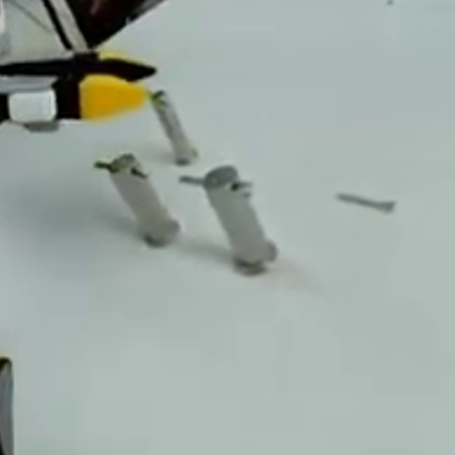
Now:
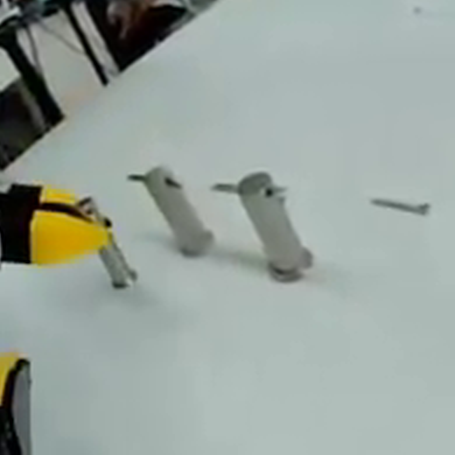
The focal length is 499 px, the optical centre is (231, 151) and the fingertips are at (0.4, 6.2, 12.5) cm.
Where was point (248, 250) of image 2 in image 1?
[213, 242]
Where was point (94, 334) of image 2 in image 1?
[60, 321]
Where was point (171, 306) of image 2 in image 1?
[135, 296]
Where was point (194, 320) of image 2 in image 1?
[159, 311]
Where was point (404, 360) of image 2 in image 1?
[368, 357]
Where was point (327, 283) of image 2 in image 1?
[292, 278]
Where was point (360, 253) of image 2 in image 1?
[325, 248]
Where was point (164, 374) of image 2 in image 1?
[129, 364]
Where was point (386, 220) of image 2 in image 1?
[351, 216]
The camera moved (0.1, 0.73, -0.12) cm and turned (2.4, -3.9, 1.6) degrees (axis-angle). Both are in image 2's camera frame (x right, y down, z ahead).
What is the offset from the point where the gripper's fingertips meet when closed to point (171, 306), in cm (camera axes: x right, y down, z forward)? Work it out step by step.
Same point in image 1: (135, 296)
Lens distortion: small
Corrected for the turn = (135, 296) rotated by (-2.4, 3.9, -1.6) degrees = (173, 319)
Disparity in y = 319 - 306 = 13 px
Pixels from centre = 319 - 151 = 168 px
Depth = (focal length * move down - pixels from centre * move ahead) / disparity = (499 * 0.73 - 168 * (-0.12)) / 13 = (364.27 - (-20.16)) / 13 = 384.43 / 13 = 29.6 cm
Right of the camera ~ -3.7 cm
Down from the camera ~ 9.6 cm
From the fingertips = (right, down, depth) - fingertips = (-3.7, 9.6, 29.6) - (0.4, 6.2, 12.5) = (-4.1, 3.4, 17.1) cm
Between the fingers? no
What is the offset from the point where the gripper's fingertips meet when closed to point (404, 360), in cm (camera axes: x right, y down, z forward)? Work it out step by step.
Same point in image 1: (368, 357)
Lens distortion: too large to triangulate
Estimated depth ~ 20.2 cm
Right of the camera ~ 7.8 cm
Down from the camera ~ 9.5 cm
From the fingertips = (right, down, depth) - fingertips = (7.8, 9.5, 20.2) - (0.4, 6.2, 12.5) = (7.4, 3.3, 7.7) cm
Between the fingers? no
